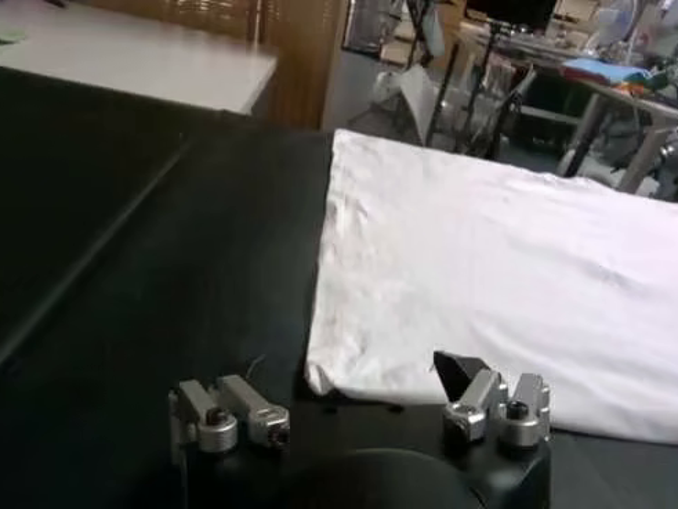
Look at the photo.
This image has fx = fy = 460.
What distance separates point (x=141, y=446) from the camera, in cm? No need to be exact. 21
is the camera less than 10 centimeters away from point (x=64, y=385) no
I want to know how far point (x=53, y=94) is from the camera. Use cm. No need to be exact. 56
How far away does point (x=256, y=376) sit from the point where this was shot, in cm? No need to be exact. 26
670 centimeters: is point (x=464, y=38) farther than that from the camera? no
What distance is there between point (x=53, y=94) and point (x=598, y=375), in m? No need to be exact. 0.65
